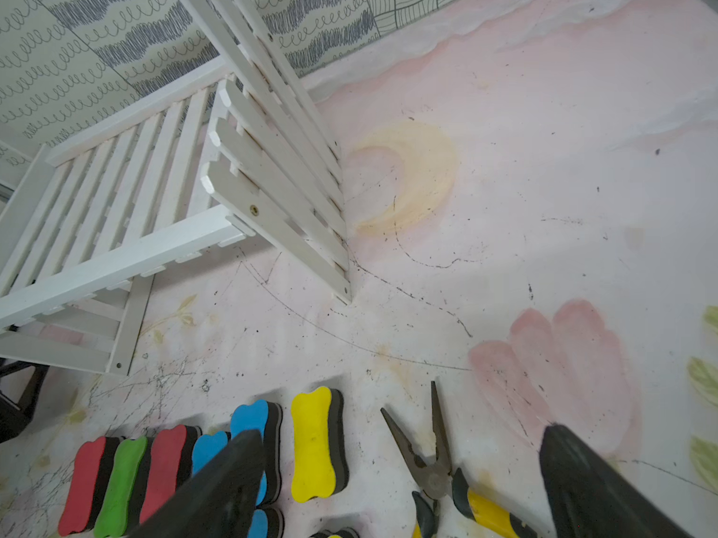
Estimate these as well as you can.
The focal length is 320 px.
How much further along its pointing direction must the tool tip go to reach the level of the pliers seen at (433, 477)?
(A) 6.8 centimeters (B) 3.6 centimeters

A

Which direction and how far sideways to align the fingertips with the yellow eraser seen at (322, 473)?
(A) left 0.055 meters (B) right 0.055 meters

A

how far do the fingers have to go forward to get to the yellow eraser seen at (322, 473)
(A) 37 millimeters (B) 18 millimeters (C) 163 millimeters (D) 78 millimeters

D

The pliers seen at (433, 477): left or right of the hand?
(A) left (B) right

B

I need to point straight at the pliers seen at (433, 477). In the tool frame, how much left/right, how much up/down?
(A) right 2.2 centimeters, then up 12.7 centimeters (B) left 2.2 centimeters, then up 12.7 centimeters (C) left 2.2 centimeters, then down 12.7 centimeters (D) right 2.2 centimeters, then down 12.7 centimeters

D

